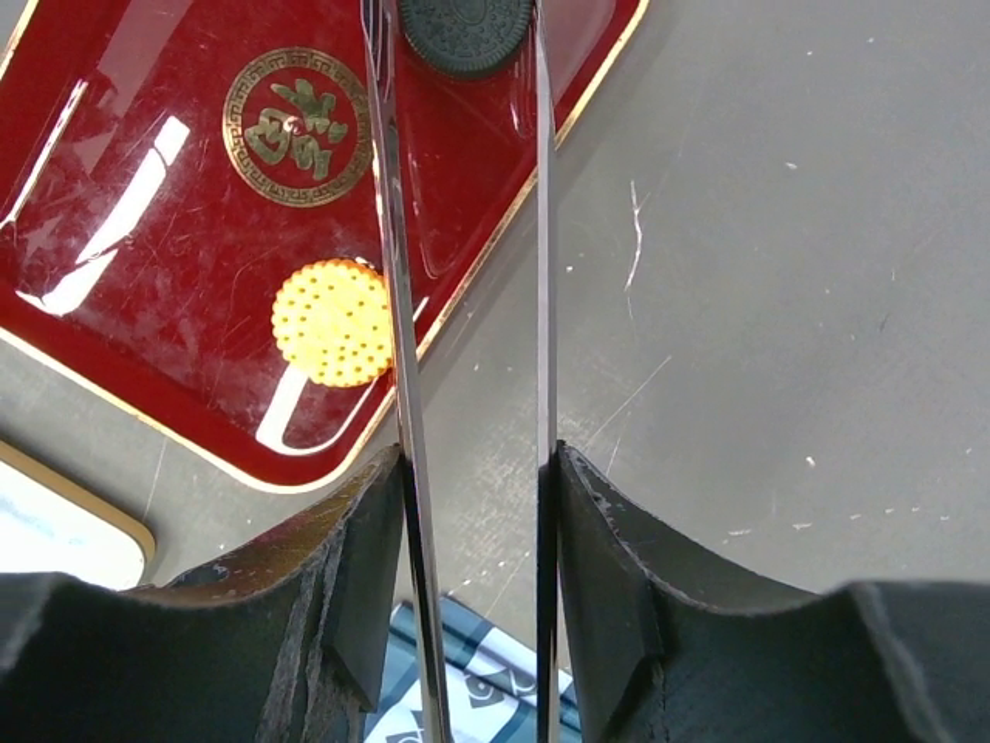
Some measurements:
Say someone nudges the dotted orange cookie located at (331, 321) straight away from the middle of the picture. Would it slide left or right?
Left.
If someone viewed this photo upside down, would the black cookie located at (466, 39) look higher than the dotted orange cookie located at (331, 321) to them?
No.
